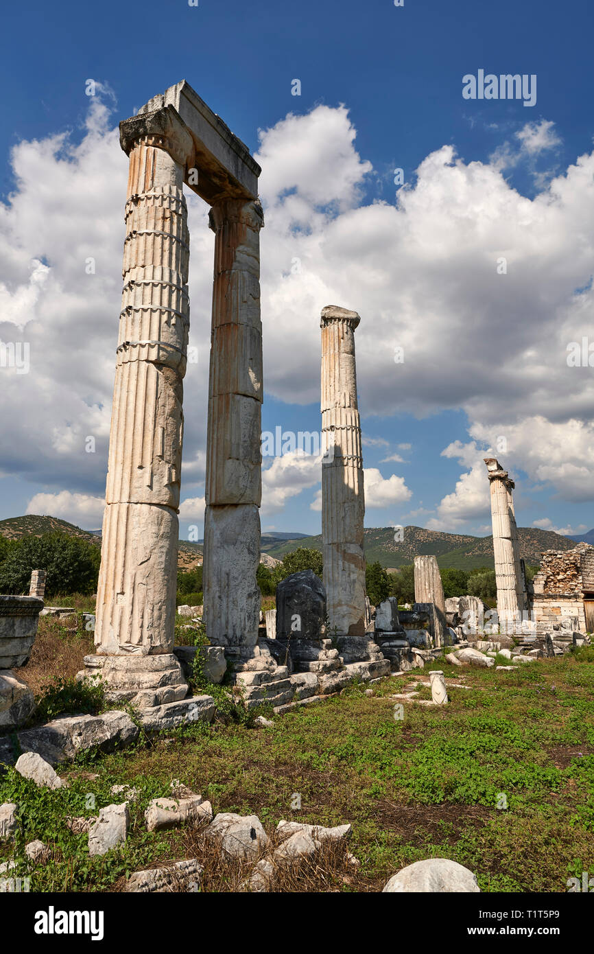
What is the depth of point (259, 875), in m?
3.080
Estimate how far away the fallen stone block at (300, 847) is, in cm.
334.0
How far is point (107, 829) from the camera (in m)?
3.420
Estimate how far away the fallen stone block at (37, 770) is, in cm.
402.7
